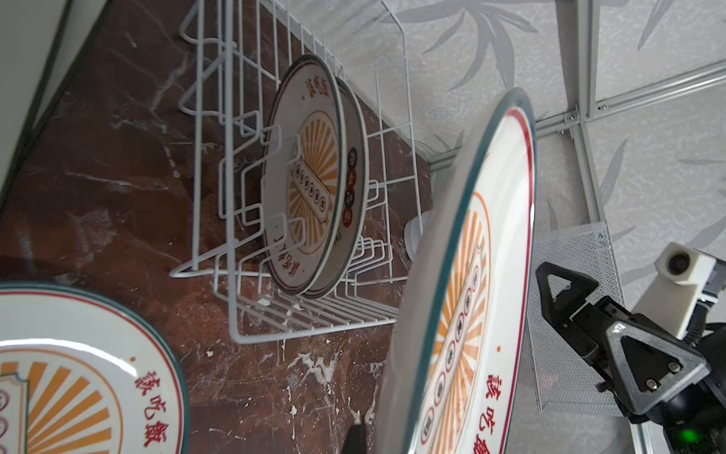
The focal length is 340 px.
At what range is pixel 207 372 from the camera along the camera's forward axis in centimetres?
31.4

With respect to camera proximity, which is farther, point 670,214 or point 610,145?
point 610,145

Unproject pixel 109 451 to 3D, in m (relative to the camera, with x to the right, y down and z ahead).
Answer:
(-0.179, 0.149, 0.239)

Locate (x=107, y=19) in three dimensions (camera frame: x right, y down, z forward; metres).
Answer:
(-0.216, -0.163, 0.310)

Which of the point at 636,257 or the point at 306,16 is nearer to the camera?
the point at 306,16

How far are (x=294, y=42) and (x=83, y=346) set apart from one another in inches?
17.64

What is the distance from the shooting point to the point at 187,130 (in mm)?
350

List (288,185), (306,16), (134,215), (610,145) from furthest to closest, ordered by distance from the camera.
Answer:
(610,145)
(306,16)
(288,185)
(134,215)

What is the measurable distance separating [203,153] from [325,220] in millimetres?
157

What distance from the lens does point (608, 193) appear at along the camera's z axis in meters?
0.756

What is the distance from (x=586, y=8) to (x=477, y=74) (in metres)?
0.210

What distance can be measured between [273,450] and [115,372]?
18.5 centimetres

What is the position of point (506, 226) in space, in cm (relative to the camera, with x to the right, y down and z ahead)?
(8.1, 0.0, 18.6)

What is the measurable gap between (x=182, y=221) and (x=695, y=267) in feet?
1.522

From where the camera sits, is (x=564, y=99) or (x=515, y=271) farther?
(x=564, y=99)

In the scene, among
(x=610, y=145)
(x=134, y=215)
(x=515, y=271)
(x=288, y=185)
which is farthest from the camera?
(x=610, y=145)

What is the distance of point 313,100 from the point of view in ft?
1.065

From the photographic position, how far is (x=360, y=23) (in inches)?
22.40

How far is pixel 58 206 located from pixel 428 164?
0.852 metres

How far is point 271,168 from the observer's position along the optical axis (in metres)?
0.393

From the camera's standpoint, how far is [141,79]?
32.2cm

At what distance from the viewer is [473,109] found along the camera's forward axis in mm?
797

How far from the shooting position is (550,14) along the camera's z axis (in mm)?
568
